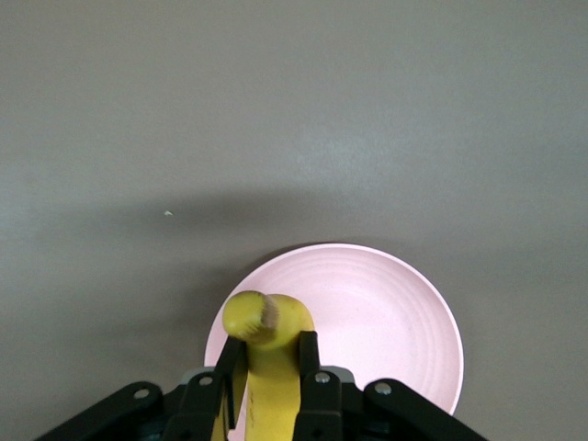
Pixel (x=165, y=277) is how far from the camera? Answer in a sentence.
Pixel (x=165, y=277) lies at roughly 29.2 centimeters from the camera.

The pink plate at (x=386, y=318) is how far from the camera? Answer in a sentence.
The pink plate at (x=386, y=318) lies at roughly 29.1 centimeters from the camera.

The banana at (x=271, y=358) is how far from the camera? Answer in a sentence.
The banana at (x=271, y=358) lies at roughly 14.6 centimeters from the camera.

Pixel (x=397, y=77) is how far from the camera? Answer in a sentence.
Pixel (x=397, y=77) lies at roughly 28.1 centimeters from the camera.

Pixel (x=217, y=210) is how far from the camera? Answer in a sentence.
Pixel (x=217, y=210) lies at roughly 28.8 centimeters from the camera.

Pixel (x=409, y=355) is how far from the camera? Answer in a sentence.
Pixel (x=409, y=355) lies at roughly 29.3 centimeters from the camera.

